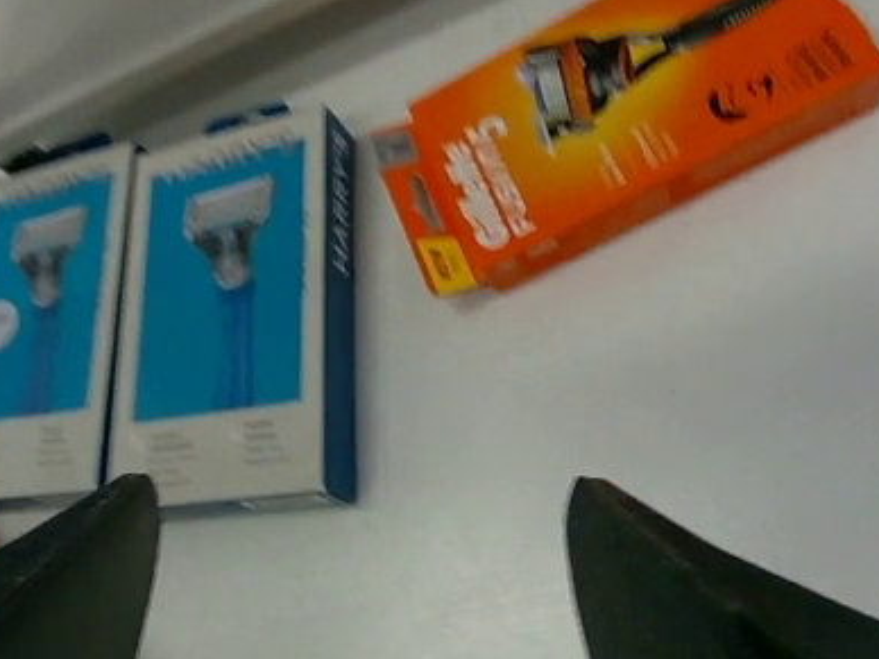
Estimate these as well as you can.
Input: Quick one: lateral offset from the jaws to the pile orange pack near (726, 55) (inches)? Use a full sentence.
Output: The left/right gap between the gripper fingers and the pile orange pack near (726, 55) measures 6.0 inches right.
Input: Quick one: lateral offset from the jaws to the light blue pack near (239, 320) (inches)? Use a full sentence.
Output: The left/right gap between the gripper fingers and the light blue pack near (239, 320) measures 2.1 inches left.
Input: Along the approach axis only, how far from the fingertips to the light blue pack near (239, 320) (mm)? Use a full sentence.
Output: To be level with the light blue pack near (239, 320), the gripper must still advance 201 millimetres.
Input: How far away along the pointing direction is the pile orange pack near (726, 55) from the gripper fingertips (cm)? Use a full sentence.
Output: The gripper's remaining advance to be level with the pile orange pack near (726, 55) is 25.0 centimetres.
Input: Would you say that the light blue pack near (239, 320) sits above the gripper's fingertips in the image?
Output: Yes.
